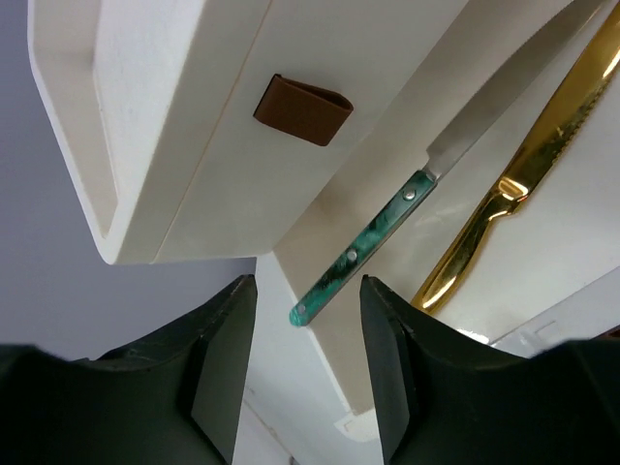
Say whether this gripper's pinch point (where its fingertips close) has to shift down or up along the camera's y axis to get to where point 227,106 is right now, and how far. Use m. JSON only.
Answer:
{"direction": "up", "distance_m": 0.068}

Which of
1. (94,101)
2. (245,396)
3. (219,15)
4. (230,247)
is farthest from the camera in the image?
(245,396)

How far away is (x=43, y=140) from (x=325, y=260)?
1.150 feet

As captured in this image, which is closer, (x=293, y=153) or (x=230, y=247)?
(x=293, y=153)

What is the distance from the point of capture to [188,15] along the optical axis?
11.5 centimetres

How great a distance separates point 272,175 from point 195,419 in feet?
0.436

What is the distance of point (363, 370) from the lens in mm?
225

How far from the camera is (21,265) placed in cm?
42.5

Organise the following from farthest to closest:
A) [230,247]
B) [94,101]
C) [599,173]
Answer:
[94,101], [230,247], [599,173]

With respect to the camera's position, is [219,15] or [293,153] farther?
[293,153]

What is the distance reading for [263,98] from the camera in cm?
14.6

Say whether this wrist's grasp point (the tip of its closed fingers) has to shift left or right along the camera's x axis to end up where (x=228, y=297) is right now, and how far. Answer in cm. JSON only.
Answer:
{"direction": "left", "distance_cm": 2.4}

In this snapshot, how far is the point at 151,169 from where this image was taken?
0.155 m

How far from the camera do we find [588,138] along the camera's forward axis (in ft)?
0.563

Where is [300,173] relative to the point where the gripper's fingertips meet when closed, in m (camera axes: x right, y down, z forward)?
(-0.003, -0.050, 0.048)

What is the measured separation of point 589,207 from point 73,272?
1.662 ft

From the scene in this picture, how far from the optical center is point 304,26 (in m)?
0.130

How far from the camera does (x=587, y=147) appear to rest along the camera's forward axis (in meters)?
0.172

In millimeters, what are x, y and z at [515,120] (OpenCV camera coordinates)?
(110, -58, 198)

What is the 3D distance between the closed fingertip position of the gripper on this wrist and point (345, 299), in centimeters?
11.2

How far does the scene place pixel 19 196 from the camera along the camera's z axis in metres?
0.408

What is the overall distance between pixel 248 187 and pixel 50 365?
156mm

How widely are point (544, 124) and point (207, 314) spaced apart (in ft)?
0.585

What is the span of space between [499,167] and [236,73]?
147mm

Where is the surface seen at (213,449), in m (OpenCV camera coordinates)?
(-0.022, 0.051, 0.088)

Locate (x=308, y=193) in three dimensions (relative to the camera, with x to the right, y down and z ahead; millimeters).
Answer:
(1, -21, 215)

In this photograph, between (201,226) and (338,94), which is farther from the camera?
(201,226)
